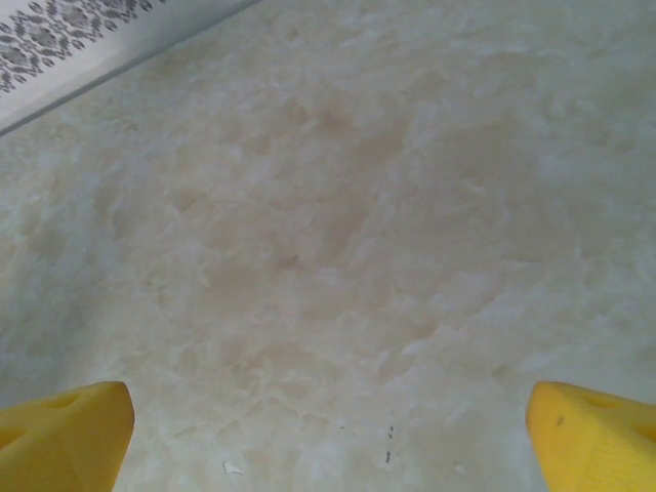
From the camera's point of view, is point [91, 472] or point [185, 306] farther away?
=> point [185, 306]
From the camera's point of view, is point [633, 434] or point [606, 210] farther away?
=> point [606, 210]
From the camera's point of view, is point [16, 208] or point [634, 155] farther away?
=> point [16, 208]
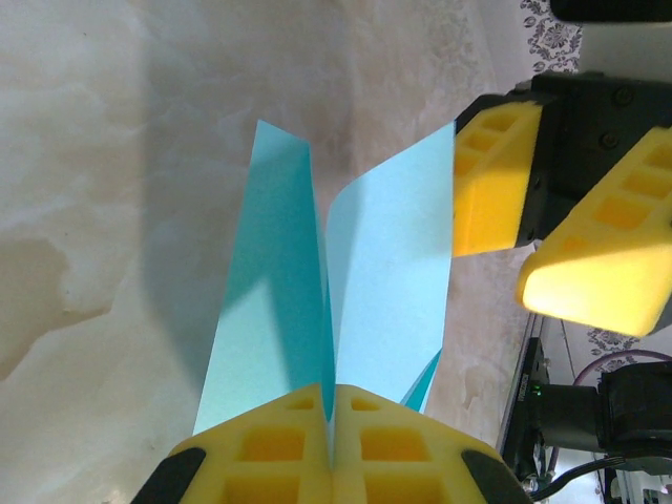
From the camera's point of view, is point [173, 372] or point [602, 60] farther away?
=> point [602, 60]
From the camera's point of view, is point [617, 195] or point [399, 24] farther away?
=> point [399, 24]
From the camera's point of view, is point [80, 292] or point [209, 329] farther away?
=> point [209, 329]
